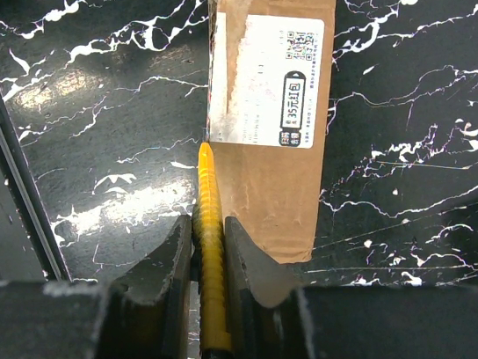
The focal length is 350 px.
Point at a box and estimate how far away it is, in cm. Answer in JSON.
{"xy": [271, 8], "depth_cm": 20.0}
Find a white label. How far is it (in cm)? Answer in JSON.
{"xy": [272, 105], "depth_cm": 20.6}
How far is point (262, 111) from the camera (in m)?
0.21
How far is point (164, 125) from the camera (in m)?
0.28
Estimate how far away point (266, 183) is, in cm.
21.3
